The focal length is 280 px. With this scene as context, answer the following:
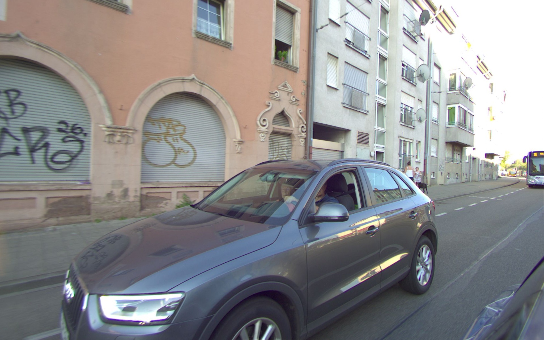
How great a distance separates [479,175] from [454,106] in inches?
507

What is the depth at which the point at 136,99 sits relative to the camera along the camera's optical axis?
6.98 meters

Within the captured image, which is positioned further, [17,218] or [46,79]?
[46,79]

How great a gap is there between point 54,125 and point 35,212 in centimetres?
182

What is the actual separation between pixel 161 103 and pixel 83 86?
1.84 m

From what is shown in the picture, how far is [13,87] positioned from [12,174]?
5.60 feet

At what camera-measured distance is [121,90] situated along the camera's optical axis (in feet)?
22.4

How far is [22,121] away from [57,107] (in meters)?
0.68

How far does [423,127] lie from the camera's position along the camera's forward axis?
19.4 meters

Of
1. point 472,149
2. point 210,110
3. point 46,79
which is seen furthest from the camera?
point 472,149

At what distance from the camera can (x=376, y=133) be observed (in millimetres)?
15835

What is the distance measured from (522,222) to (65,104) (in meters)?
12.0

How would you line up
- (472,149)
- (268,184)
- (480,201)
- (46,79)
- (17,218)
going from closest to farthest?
(268,184) → (17,218) → (46,79) → (480,201) → (472,149)

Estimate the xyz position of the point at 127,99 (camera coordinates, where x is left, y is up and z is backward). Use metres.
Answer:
(3.44, 1.59, -6.88)

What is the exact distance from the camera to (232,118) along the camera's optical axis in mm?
8842

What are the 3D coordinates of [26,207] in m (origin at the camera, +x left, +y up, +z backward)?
(4.97, -0.81, -5.78)

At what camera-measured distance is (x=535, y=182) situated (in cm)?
2237

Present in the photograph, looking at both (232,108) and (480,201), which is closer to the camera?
(232,108)

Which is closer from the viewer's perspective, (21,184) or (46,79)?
(21,184)

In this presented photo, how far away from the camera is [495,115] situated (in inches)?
1295

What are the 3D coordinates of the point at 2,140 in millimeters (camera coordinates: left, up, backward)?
(5384, 519, -5700)

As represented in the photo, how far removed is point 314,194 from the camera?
4380 mm

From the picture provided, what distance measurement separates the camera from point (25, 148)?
5923 millimetres
